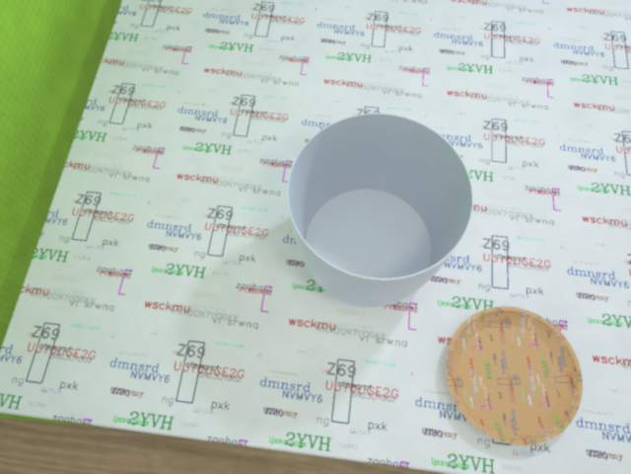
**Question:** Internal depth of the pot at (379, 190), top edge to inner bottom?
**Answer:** Approx. 6.1 inches

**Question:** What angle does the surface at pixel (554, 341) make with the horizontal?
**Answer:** Approx. 41°

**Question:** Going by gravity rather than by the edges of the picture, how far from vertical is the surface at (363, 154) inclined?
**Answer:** Approx. 4°

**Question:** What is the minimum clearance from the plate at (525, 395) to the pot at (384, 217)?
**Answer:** Approx. 2.6 inches

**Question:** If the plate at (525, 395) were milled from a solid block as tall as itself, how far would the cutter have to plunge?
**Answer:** Approx. 0.5 inches

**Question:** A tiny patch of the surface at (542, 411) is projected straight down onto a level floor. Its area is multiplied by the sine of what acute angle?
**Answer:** Approx. 89°

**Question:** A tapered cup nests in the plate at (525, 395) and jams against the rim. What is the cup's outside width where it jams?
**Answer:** Approx. 5.8 inches

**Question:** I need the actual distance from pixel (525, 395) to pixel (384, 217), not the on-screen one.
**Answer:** Approx. 10.9 inches

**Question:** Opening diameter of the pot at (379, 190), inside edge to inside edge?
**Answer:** Approx. 7.5 inches

